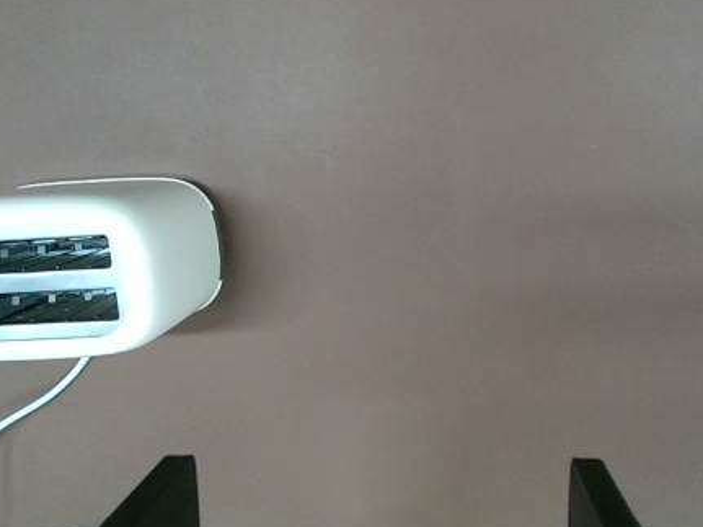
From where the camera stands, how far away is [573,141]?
23.28 inches

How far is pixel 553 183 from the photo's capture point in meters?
0.602

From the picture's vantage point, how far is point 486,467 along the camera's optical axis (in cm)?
67.1

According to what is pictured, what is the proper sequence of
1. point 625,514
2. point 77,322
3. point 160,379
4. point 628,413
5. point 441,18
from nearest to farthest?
point 625,514
point 77,322
point 441,18
point 628,413
point 160,379

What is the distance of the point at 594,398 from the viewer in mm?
639

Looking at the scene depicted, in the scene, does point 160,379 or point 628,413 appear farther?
point 160,379

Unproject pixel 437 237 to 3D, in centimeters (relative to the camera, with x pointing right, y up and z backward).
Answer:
(8.7, 2.6, -62.8)

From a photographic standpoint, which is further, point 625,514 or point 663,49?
point 663,49

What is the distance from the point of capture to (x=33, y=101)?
656 millimetres

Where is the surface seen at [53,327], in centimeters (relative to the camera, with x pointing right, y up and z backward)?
(-23.6, -5.1, -53.2)

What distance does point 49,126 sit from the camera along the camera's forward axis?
2.162ft

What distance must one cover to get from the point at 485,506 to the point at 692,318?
298 millimetres

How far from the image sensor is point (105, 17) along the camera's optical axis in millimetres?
629

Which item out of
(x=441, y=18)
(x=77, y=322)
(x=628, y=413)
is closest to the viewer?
(x=77, y=322)

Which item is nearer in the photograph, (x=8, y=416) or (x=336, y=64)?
(x=336, y=64)

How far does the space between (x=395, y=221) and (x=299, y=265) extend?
10.8cm

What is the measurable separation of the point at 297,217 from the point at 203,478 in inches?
12.25

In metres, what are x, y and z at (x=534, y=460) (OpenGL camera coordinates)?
(0.196, -0.212, -0.662)

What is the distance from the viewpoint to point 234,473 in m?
0.711

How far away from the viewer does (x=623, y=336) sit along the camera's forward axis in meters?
0.622

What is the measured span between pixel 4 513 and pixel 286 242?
45.5 centimetres

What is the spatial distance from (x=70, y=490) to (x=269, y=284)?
334 mm

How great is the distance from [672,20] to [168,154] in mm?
502
